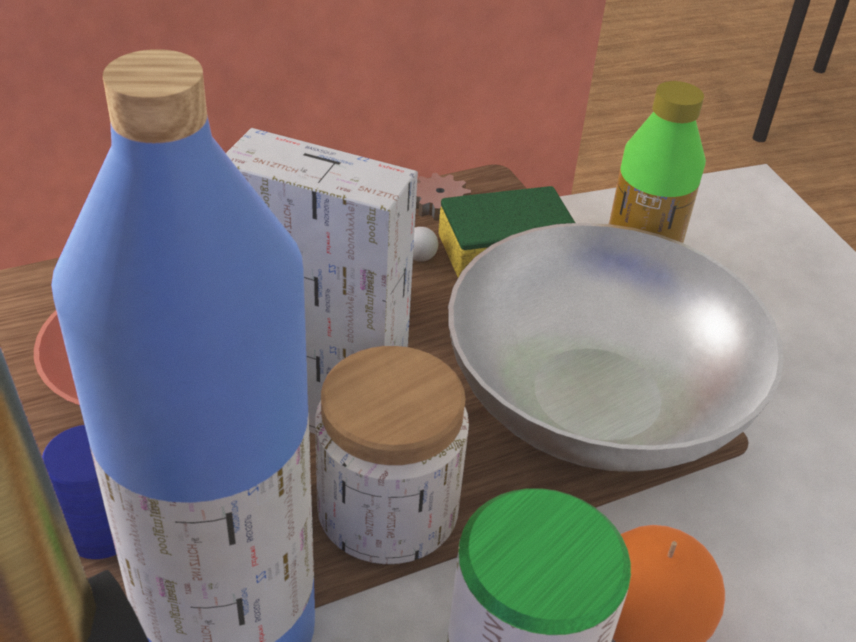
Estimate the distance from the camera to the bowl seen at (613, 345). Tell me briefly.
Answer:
0.689 metres.
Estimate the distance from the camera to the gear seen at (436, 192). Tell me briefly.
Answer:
0.798 metres.
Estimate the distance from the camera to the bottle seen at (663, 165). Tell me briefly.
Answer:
0.661 metres.
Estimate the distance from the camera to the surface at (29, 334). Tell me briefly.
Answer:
0.674 metres.
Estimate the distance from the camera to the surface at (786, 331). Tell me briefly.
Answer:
0.721 metres.
